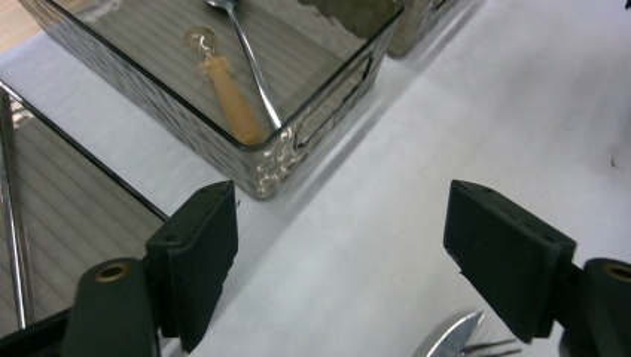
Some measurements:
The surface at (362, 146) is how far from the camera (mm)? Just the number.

256

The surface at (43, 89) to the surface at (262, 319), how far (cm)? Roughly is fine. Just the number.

25

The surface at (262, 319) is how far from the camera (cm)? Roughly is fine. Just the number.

20

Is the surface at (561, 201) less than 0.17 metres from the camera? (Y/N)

N

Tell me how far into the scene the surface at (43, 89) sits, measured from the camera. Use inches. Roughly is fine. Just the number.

10

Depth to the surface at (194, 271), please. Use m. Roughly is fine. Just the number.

0.07

